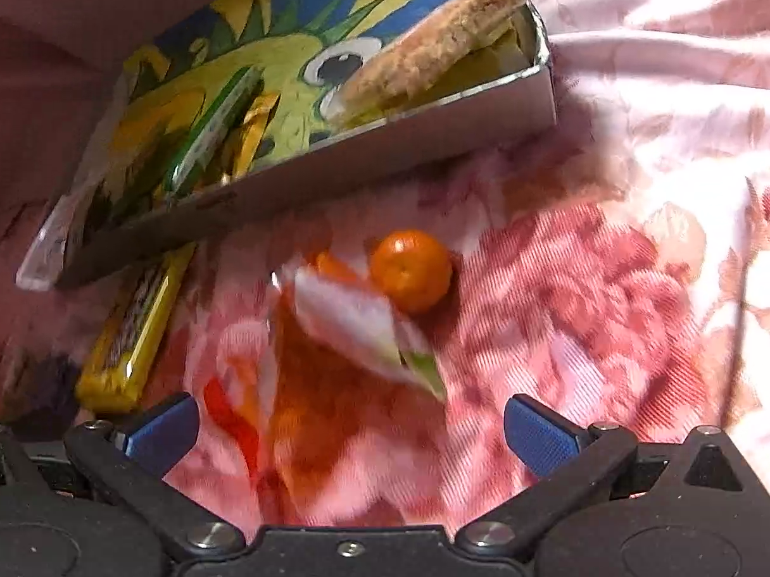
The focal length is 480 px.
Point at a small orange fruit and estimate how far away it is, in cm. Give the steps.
Pixel: (410, 266)
Opposite edges: (383, 239), (442, 298)
Size in pixels = √((442 - 383)² + (298 - 239)²) = 83 px
Real size ≈ 3.3 cm
Depth = focal length · real size / size in pixels = 480 · 3.3 / 83 = 19.1 cm
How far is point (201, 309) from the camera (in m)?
0.24
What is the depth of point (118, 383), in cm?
20.5
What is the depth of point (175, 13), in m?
0.45
